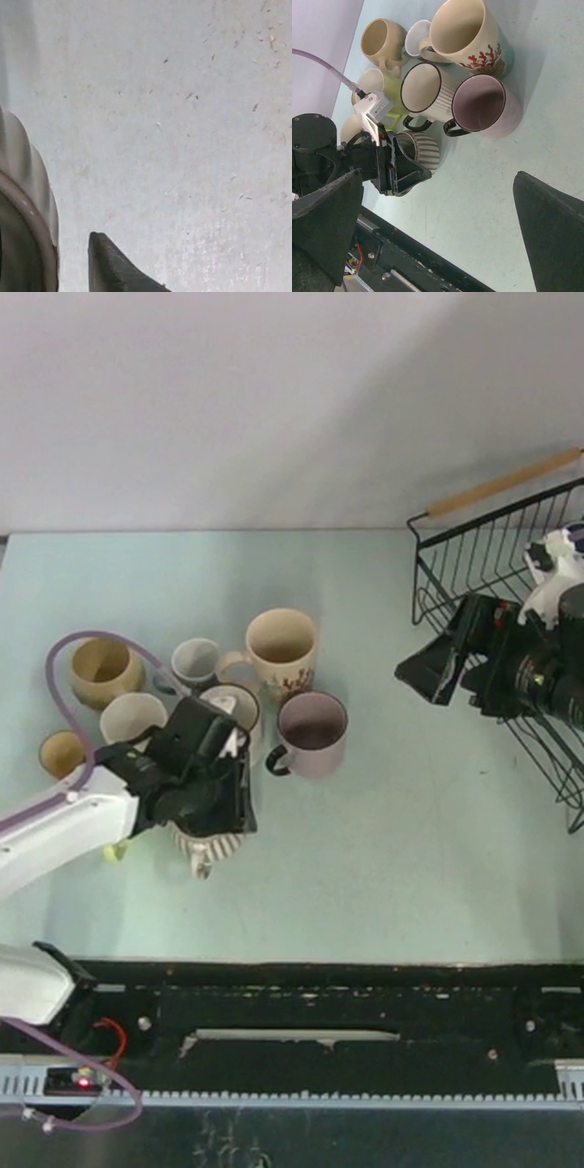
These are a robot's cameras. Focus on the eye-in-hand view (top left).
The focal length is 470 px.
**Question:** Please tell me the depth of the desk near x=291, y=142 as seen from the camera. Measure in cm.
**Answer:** about 24.3 cm

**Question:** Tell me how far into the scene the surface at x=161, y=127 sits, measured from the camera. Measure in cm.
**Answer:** about 20.5 cm

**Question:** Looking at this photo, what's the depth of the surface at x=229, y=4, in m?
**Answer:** about 0.201 m

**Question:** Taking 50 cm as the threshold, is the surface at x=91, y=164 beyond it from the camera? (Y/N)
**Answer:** N

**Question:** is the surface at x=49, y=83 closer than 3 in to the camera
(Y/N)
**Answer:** N

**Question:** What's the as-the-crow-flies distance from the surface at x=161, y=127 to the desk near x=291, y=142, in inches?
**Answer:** about 2.9 in

